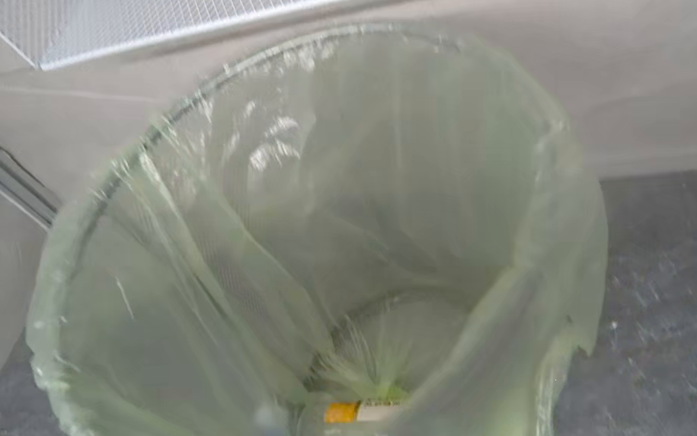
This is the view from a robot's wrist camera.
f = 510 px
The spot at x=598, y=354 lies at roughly 16.9 in from the camera.
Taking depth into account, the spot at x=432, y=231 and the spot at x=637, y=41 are 9.7 in apart.
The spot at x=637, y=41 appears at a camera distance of 17.5 in.
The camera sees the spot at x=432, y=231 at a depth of 16.9 in.
